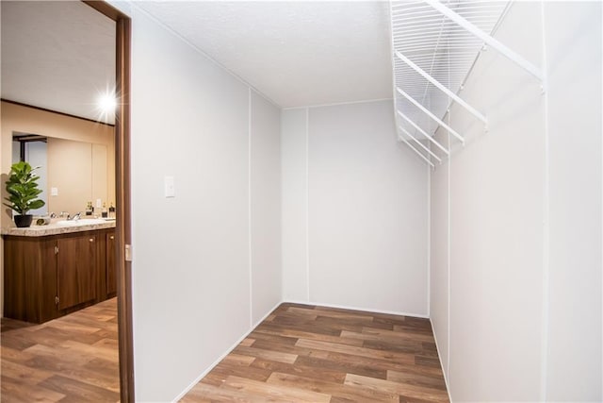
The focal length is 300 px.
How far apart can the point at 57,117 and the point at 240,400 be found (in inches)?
161

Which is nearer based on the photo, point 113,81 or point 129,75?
point 129,75

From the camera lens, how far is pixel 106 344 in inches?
107

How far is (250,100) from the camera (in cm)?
289

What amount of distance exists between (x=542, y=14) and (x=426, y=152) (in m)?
2.67

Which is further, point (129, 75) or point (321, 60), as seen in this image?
point (321, 60)

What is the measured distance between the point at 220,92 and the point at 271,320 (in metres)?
2.28

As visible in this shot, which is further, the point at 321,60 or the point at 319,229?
the point at 319,229

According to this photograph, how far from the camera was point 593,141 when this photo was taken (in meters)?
0.51

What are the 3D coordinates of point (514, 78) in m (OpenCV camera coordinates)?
(0.61, -0.35, 0.86)

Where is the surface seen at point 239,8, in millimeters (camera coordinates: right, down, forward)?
(-337, -1054, 1641)

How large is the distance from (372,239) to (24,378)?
319cm

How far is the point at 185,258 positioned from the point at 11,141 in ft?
10.0

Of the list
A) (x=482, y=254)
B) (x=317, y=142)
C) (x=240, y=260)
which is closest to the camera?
(x=482, y=254)

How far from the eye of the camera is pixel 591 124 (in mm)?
518

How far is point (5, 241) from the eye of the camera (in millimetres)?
3254

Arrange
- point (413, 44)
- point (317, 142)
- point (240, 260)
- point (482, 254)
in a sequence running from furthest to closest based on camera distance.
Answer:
1. point (317, 142)
2. point (240, 260)
3. point (413, 44)
4. point (482, 254)

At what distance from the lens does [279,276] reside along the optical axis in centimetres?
366

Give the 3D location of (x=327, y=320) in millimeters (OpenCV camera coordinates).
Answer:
(273, 1252, 3172)

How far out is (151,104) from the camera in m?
1.75

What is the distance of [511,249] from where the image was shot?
903mm

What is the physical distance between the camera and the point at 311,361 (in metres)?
2.38

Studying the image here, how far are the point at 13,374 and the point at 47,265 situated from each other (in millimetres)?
1271
